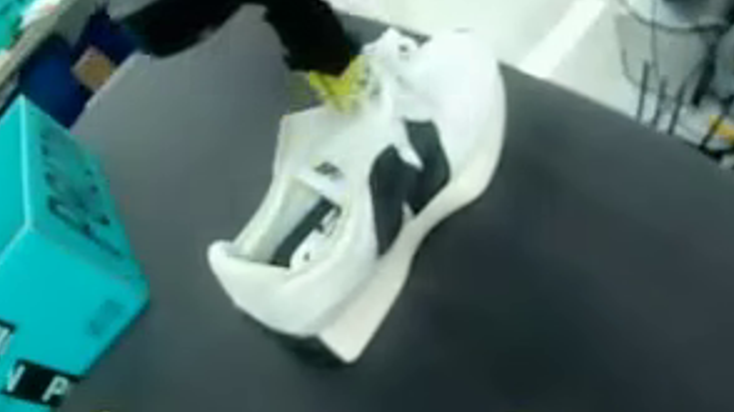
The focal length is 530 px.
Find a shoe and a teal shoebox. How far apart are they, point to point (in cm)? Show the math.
Shoe: pixel (368, 176), depth ≈ 33.4 cm
Teal shoebox: pixel (28, 288), depth ≈ 43.7 cm
Offset across the image ≈ 31.1 cm
Depth offset = 43.7 − 33.4 = 10.3 cm
Distance = √(offset across the image² + depth offset²) = √(31.1² + 10.3²) = 32.8 cm
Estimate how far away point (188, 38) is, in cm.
21.6
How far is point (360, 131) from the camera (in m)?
0.35
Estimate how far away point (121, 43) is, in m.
2.56
